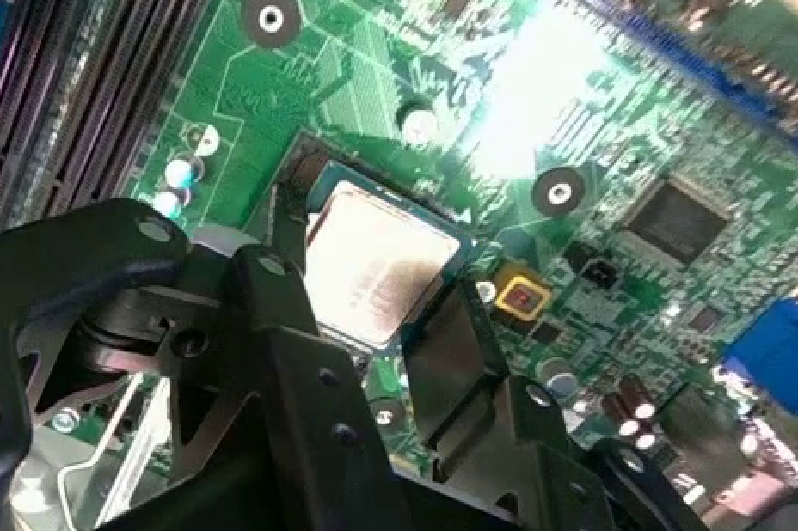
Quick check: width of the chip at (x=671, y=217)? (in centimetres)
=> 1.4 centimetres wide.
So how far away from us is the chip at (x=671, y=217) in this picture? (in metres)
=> Roughly 0.158 metres.
